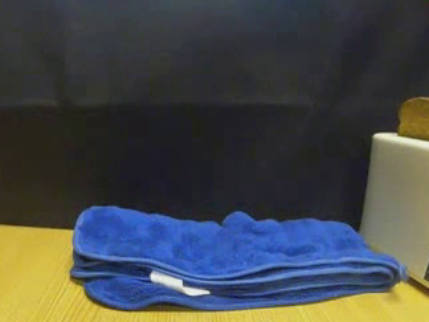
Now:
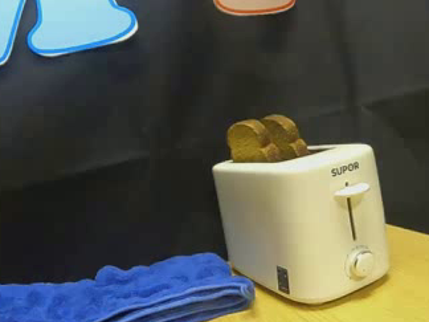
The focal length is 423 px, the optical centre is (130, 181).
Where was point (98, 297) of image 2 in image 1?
[238, 245]
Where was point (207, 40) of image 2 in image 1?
[386, 9]
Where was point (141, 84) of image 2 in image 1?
[321, 31]
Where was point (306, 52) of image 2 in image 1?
out of view
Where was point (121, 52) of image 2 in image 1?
out of view
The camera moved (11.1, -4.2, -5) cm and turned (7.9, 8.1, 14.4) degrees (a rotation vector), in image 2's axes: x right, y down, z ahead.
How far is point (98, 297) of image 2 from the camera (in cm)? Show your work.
Match in image 1: (238, 245)
Lens distortion: too large to triangulate
Estimated depth ≈ 47.9 cm
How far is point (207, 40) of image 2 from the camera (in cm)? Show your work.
Match in image 1: (386, 9)
Lens distortion: too large to triangulate
Estimated depth ≈ 61.3 cm
